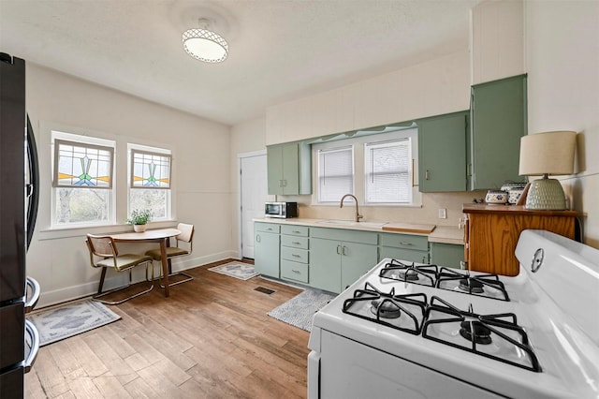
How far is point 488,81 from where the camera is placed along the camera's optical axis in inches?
76.3

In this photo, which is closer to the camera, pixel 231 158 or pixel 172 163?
pixel 172 163

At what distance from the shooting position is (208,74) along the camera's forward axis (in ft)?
9.62

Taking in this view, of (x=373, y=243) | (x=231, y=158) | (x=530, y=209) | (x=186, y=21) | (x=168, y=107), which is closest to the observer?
(x=530, y=209)

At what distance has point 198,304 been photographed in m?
2.87

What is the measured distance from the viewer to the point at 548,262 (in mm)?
771

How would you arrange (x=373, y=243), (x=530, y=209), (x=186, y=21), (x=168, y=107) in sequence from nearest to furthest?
1. (x=530, y=209)
2. (x=186, y=21)
3. (x=373, y=243)
4. (x=168, y=107)

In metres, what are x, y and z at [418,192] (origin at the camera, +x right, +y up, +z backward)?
(1.51, 0.09, -2.98)

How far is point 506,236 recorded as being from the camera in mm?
1213

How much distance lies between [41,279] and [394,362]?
157 inches

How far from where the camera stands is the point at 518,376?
47cm

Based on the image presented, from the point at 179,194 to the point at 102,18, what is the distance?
2.68 meters

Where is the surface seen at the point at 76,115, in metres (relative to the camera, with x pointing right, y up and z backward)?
(-2.90, 1.09, -3.06)

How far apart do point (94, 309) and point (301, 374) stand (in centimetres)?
258

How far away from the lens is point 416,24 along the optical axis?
2.10 metres

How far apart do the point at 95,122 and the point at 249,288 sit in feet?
10.3

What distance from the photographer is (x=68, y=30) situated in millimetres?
2170

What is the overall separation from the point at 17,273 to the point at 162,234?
106 inches

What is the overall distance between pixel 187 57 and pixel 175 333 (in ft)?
9.39

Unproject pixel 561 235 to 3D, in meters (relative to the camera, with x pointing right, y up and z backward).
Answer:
(1.12, -0.15, -1.01)

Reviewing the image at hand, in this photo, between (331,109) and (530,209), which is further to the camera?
(331,109)

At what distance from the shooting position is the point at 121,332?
7.47ft
